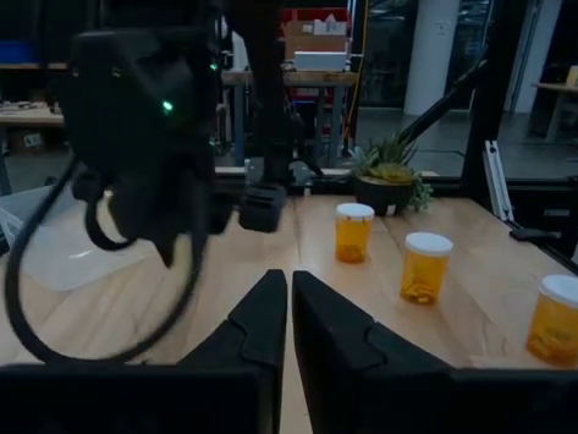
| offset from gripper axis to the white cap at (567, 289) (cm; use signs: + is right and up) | 25, -11 |
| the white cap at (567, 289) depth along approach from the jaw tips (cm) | 19 |
